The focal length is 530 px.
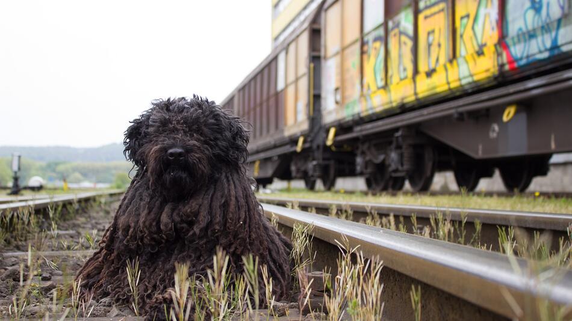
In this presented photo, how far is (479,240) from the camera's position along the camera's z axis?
373 centimetres

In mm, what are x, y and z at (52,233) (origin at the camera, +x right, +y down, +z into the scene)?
(-1980, 621, 4469)

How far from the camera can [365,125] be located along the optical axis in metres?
10.9

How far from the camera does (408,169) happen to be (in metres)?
9.76

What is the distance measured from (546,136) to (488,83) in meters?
1.08

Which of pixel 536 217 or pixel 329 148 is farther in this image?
pixel 329 148

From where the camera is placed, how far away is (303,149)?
49.6 feet

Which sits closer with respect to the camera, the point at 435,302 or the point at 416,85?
the point at 435,302

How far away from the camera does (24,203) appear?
18.4 feet

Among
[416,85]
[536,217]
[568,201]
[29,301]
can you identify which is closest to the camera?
[29,301]

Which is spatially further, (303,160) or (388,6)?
(303,160)

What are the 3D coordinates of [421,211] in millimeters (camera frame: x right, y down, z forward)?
(1279, 487, 4980)

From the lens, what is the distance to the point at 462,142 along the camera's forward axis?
8.23m

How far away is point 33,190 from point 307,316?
62.0ft

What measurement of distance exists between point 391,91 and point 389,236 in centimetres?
779

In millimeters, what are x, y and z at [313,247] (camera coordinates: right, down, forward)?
(163, 522, 3139)

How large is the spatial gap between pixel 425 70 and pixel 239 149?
662 centimetres

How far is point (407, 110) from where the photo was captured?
31.8 feet

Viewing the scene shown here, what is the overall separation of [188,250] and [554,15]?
532cm

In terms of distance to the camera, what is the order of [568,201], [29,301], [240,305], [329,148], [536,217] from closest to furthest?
[240,305]
[29,301]
[536,217]
[568,201]
[329,148]

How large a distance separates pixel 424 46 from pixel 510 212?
17.0ft

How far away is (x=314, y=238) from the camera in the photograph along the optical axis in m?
3.13

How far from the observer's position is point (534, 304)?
3.29ft
